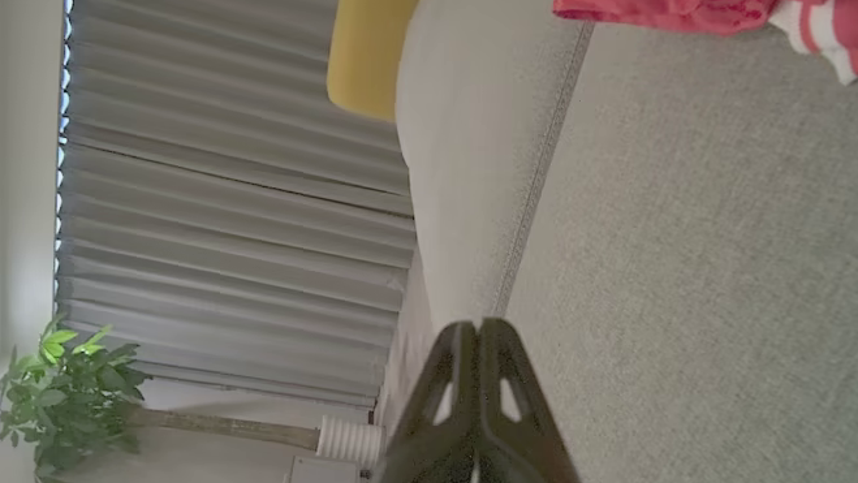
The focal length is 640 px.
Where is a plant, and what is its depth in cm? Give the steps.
Pixel: (68, 392)
Edges: (23, 441), (133, 355)
Size in pixels = √((133 − 23)² + (441 − 355)²) = 140 px
True size ≈ 73.8 cm
Depth = focal length × true size ÷ size in pixels = 640 × 73.8 ÷ 140 = 337.4 cm
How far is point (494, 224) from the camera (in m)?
0.633
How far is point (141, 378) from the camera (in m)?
3.294
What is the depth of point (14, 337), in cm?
393.0
